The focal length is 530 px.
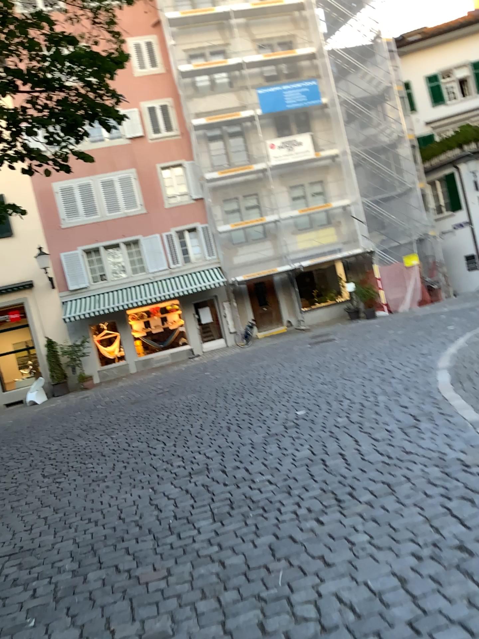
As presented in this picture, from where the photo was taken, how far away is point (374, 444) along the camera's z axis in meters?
4.59

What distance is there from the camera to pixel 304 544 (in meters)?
3.03

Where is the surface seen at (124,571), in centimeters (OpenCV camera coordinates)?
(-68, 154, 316)

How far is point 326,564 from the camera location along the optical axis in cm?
276

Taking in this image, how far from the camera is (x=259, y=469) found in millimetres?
4586

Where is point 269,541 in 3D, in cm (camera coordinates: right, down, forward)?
(19, 136, 316)

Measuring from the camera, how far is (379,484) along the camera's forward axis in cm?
367

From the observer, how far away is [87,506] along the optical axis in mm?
4516

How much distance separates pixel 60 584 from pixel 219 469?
1.94 meters

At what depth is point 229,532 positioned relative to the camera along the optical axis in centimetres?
344

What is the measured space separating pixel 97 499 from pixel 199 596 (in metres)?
2.23

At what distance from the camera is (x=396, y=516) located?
3117mm

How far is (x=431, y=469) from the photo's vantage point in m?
3.76

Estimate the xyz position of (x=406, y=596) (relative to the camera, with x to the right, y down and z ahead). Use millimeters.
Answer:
(741, 1249, 2334)
